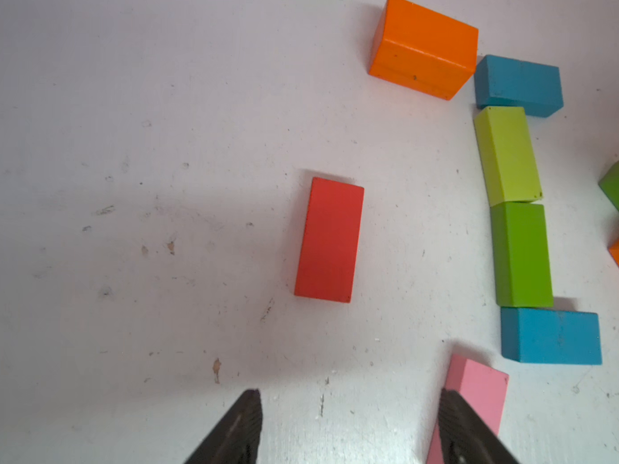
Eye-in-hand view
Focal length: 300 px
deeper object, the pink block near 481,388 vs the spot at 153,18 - The spot at 153,18
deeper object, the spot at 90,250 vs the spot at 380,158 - The spot at 380,158
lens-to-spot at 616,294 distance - 7.2 in
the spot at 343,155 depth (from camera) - 7.2 in
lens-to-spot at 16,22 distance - 7.0 in
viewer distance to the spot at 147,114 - 6.9 in
